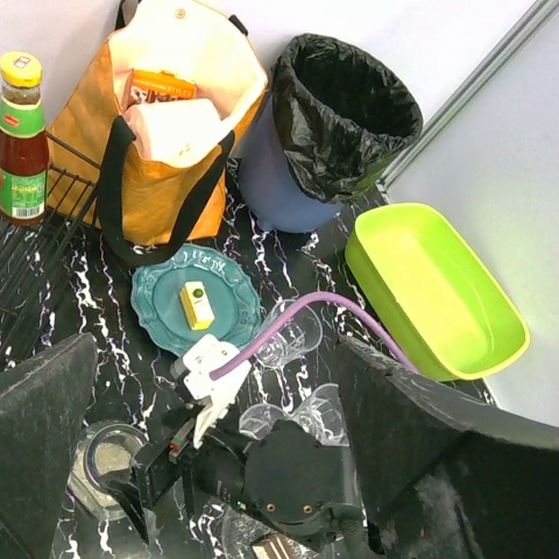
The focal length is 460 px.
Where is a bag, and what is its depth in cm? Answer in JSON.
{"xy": [153, 203], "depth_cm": 63.1}
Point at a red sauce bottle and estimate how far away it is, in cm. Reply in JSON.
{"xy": [21, 144], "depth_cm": 42.6}
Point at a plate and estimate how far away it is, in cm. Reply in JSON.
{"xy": [155, 294], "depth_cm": 69.1}
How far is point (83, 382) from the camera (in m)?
0.136
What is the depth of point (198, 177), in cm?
59.8
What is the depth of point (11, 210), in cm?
49.2
